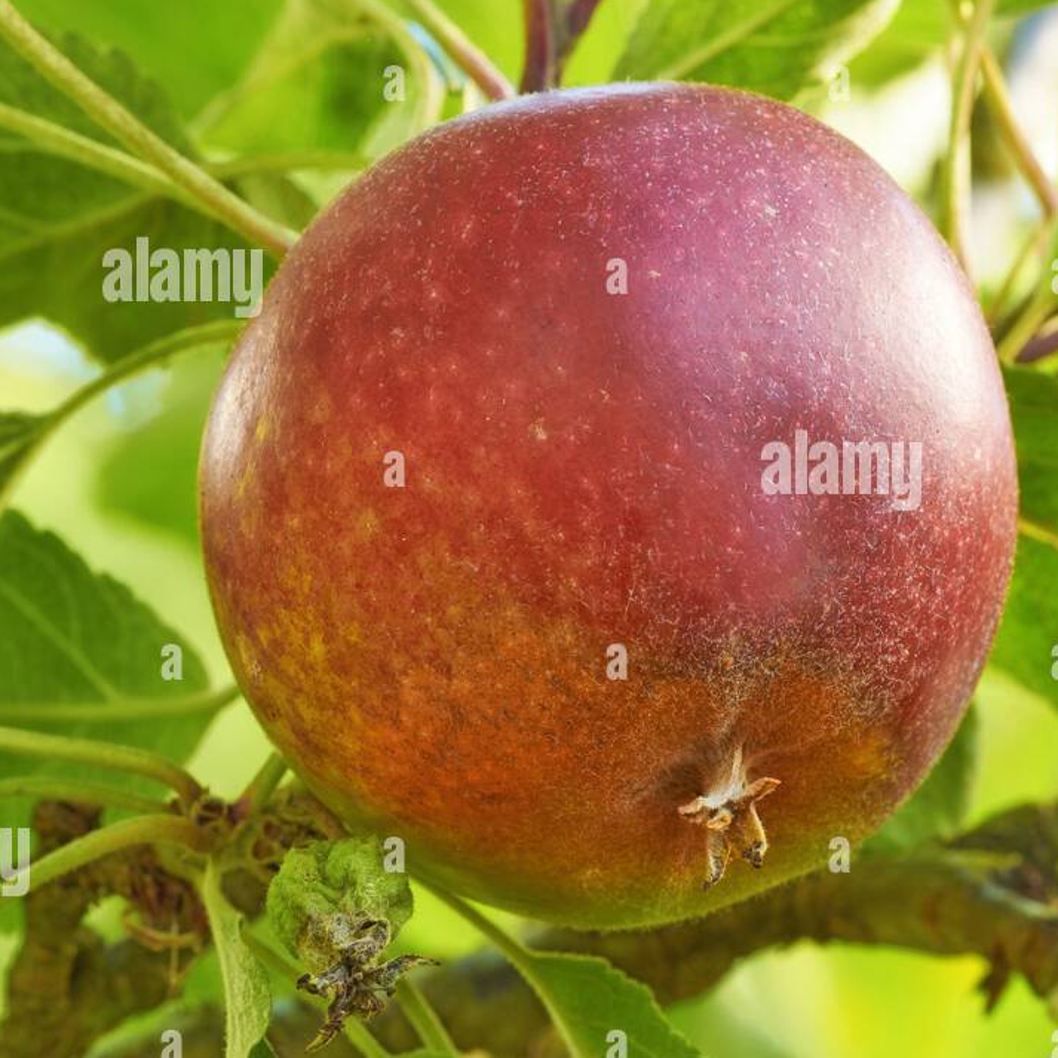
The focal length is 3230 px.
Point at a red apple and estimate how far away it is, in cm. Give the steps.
Position in the image: (610, 502)
Edge pixels: (506, 901), (726, 91)
Size in the image = sqrt((726 - 506)**2 + (901 - 91)**2) = 839 px
True size ~ 6.8 cm
Distance from the camera = focal length * true size / size in the image = 3230 * 6.8 / 839 = 26.2 cm
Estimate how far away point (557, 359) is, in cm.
25.4
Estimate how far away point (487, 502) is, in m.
0.252
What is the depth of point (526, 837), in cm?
26.3
